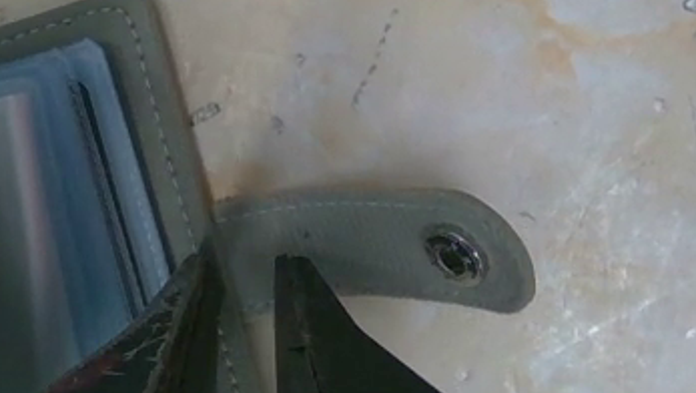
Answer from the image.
(1) depth from camera for the point at (135,153)
(A) 70 mm (B) 148 mm
Solution: (B) 148 mm
(2) Estimate the camera's range to the point at (390,201).
(A) 94 mm (B) 148 mm
Solution: (B) 148 mm
(3) How much distance separates the camera from the point at (87,343)?
(A) 151 mm (B) 257 mm
Solution: (A) 151 mm
(4) How much depth separates the point at (149,391) from the point at (348,213)?
(A) 126 mm (B) 88 mm (C) 62 mm
Solution: (C) 62 mm
(5) What distance separates the point at (480,15) from the camera?
(A) 102 mm (B) 147 mm
Solution: (B) 147 mm
